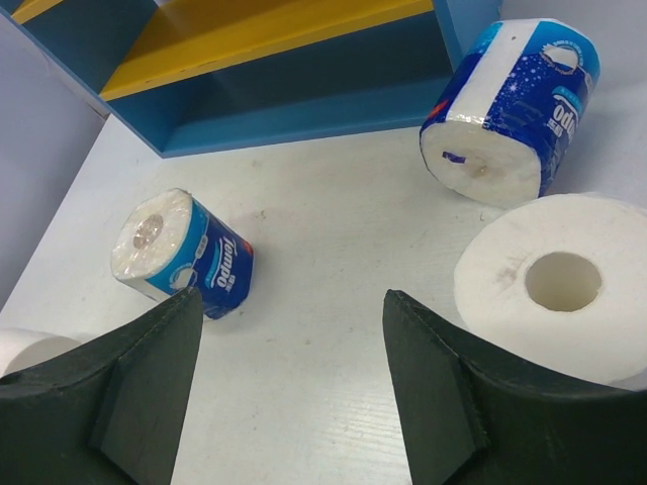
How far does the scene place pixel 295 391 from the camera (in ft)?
1.27

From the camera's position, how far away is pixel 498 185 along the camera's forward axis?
36.0 cm

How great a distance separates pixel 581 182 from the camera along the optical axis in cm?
36.8

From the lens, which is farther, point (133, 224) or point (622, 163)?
point (133, 224)

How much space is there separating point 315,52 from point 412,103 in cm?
23.1

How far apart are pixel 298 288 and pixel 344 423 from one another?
14.3 centimetres

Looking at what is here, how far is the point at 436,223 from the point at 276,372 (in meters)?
0.20

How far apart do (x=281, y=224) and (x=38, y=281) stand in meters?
0.48

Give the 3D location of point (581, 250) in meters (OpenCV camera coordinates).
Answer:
(0.137, 0.004, 0.239)

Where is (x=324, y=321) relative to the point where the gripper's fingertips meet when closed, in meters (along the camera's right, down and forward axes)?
(0.011, 0.056, 0.263)

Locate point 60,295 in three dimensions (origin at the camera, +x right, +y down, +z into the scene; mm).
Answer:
(-408, 82, 654)

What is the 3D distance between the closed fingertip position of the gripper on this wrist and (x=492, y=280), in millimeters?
149

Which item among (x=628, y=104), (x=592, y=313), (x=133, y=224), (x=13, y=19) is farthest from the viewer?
(x=13, y=19)

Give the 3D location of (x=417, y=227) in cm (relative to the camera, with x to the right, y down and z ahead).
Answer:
(8.8, -1.4, 42.0)

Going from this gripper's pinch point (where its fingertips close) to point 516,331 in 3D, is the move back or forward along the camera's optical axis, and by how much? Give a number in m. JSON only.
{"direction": "forward", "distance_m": 0.084}

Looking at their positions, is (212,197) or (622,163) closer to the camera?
(622,163)

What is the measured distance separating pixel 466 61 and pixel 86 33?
1.745 feet

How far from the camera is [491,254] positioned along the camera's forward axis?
0.857 feet

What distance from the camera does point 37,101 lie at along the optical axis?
85.2 cm

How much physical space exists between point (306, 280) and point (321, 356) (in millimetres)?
84

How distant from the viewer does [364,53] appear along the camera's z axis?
0.60 meters

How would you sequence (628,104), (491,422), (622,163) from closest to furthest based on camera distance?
1. (491,422)
2. (622,163)
3. (628,104)

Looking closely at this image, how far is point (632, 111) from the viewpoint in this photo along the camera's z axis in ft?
1.25

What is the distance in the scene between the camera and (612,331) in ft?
0.70

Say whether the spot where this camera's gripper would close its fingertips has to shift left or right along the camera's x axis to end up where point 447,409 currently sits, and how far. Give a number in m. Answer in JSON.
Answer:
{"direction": "right", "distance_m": 0.035}

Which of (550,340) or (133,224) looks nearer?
(550,340)

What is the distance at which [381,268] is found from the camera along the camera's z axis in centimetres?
41.5
